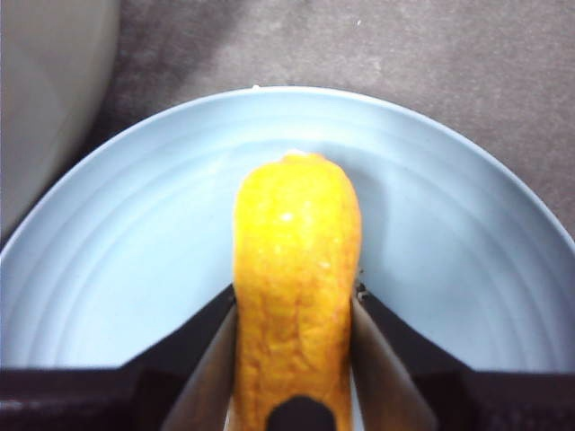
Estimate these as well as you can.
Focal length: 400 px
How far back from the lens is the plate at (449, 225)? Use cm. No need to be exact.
14

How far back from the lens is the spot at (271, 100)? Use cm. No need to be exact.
14

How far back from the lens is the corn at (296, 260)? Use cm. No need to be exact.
11

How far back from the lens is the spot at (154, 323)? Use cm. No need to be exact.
15

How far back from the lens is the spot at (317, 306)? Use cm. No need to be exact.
11

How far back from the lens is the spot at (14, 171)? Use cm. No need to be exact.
13

